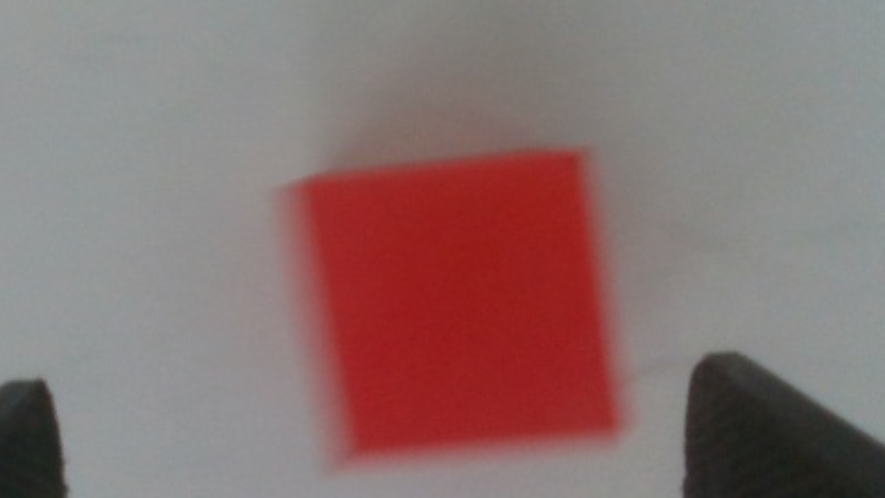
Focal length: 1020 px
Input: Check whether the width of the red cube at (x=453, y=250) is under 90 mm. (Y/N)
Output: Y
